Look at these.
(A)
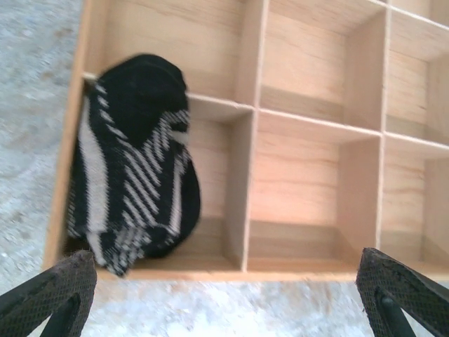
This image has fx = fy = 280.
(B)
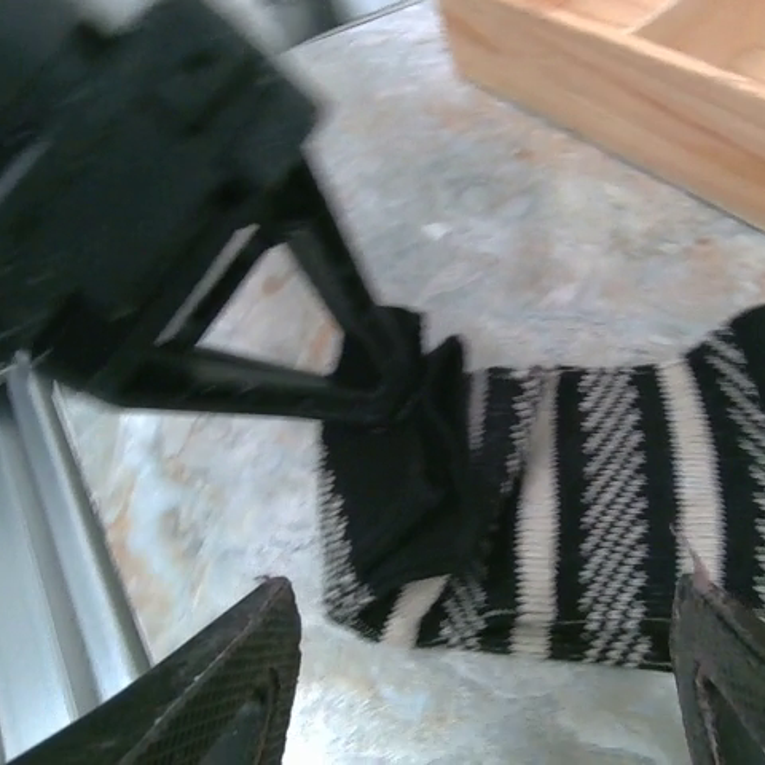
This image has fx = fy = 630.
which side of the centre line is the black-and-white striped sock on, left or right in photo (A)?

Left.

